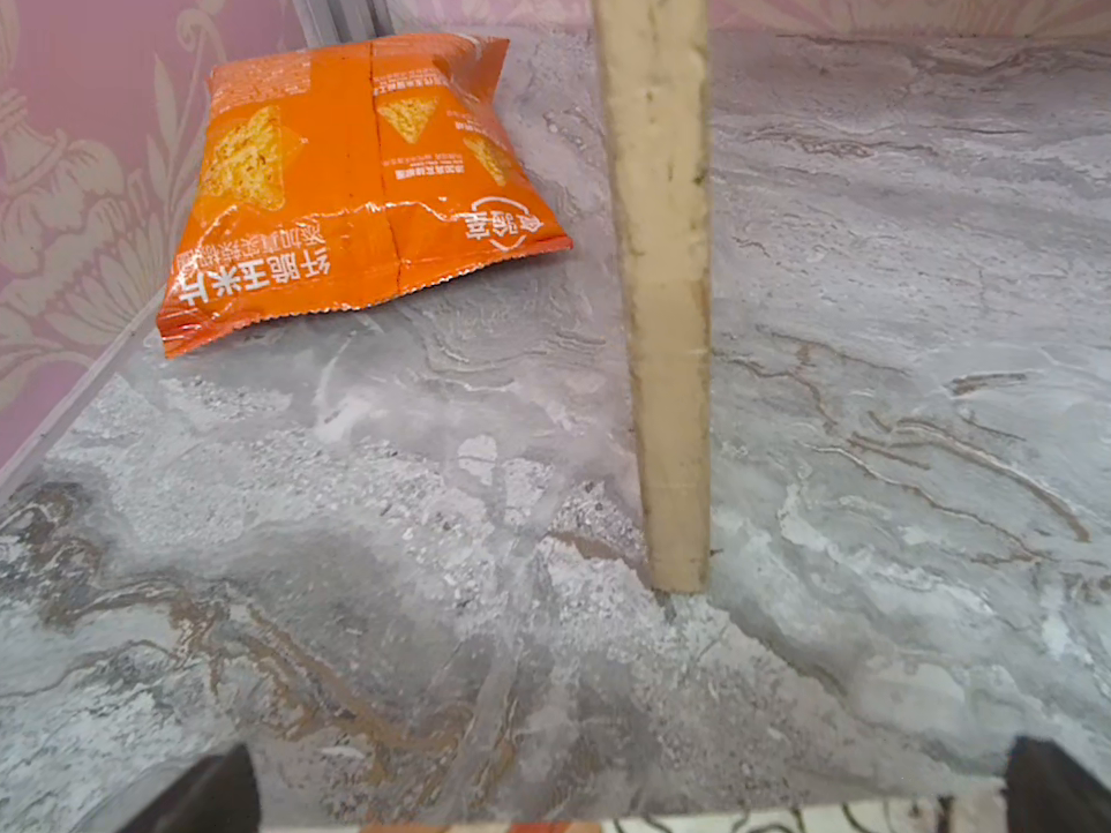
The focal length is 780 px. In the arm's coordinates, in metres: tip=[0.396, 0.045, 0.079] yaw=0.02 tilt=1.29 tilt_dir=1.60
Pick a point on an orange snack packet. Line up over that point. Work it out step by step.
Orange snack packet: pixel (367, 190)
Where the gripper would land: (637, 816)
Offset right in the image ≈ -0.087 m
Offset up in the image ≈ 0.181 m
Image right, in the arm's axes = (cos(yaw), sin(yaw)) = (cos(0.02), sin(0.02)) = (1.000, 0.020)
Image up, in the arm's axes = (-sin(yaw), cos(yaw)) = (-0.020, 1.000)
Move = offset right · image right + offset up · image up = -0.087 · (1.000, 0.020) + 0.181 · (-0.020, 1.000) = (-0.091, 0.179) m
New position = tip + move = (0.396, 0.045) + (-0.091, 0.179) = (0.305, 0.224) m
Length of the move = √((-0.091)² + 0.179²) = 0.201 m
Already lined up (within 0.02 m)? 0.201 ≥ 0.02, so no
